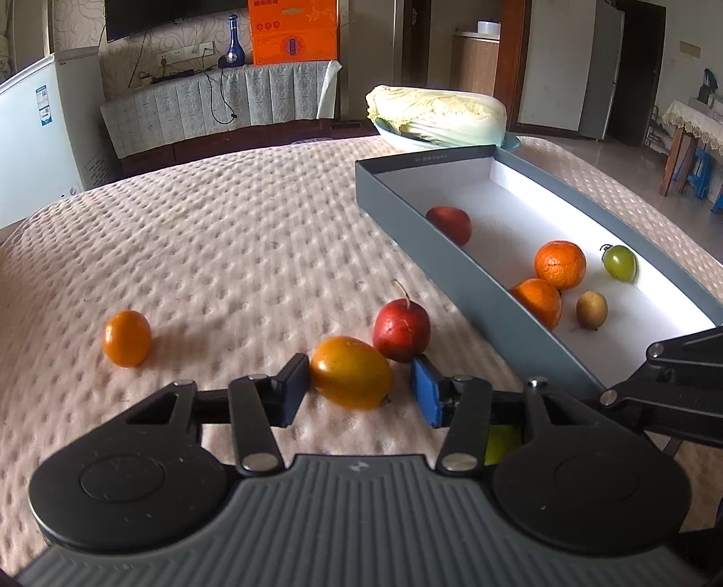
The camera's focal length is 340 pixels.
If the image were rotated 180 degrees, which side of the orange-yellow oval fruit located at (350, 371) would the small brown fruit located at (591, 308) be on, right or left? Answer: left
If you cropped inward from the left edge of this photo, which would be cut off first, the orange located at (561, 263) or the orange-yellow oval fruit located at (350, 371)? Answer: the orange-yellow oval fruit
